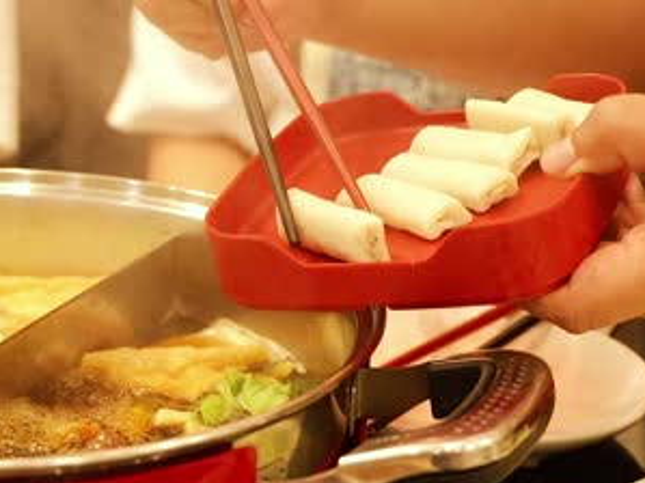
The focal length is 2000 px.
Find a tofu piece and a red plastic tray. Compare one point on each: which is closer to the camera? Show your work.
Tofu piece: pixel (171, 367), depth ≈ 99.9 cm
Red plastic tray: pixel (415, 266), depth ≈ 84.7 cm
Comparison: 84.7 < 99.9
Answer: red plastic tray
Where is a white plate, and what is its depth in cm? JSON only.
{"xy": [572, 363], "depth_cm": 116.8}
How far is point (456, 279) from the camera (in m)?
0.854
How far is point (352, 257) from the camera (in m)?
0.862
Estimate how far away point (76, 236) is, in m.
1.127
